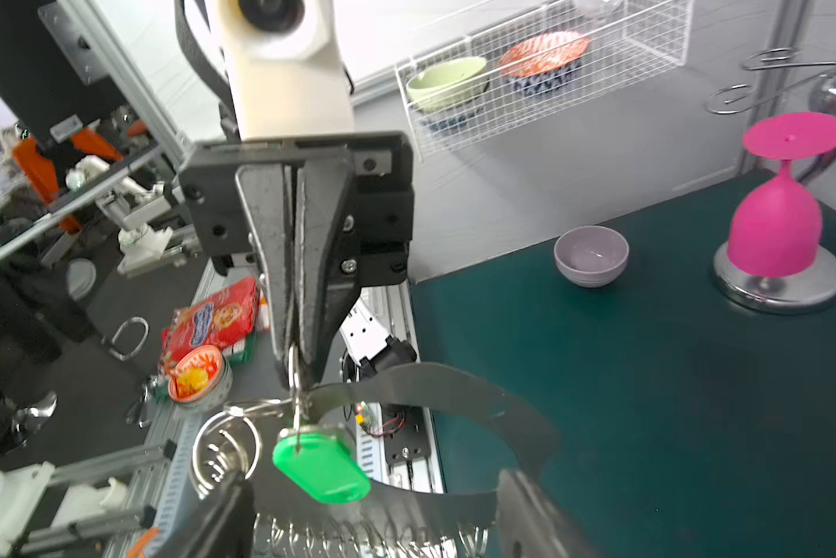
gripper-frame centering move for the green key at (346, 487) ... left by 0.9 cm; down by 3.0 cm
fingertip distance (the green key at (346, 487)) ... 3.9 cm
